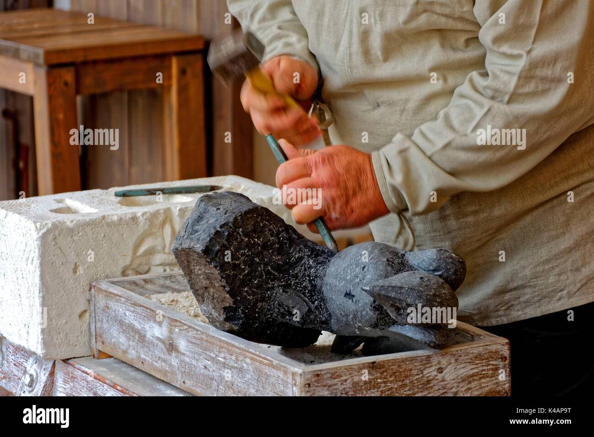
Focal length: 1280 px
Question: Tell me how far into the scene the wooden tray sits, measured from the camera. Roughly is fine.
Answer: 4 feet

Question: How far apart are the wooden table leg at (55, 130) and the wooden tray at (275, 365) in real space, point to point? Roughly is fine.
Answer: 4 feet

